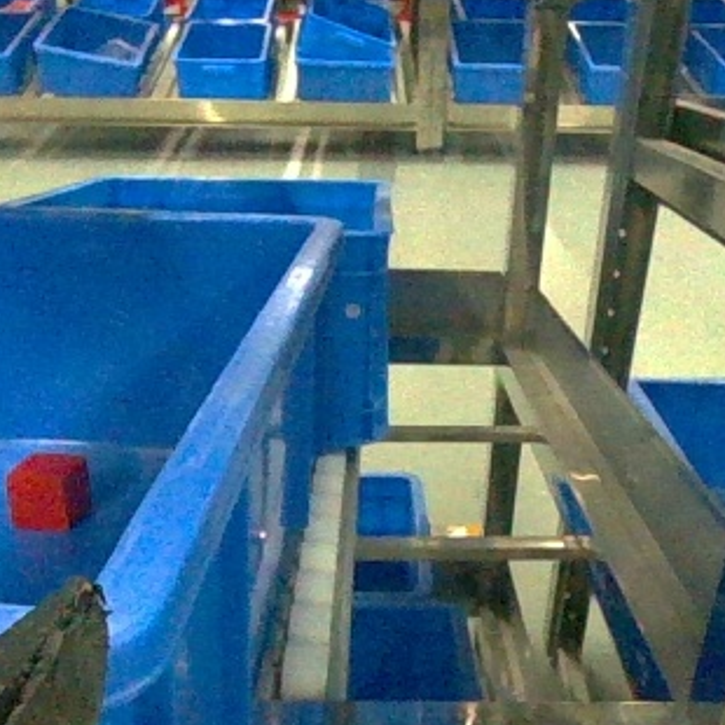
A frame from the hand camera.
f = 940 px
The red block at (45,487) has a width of 4.6cm.
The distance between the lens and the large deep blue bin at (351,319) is 67.0cm.
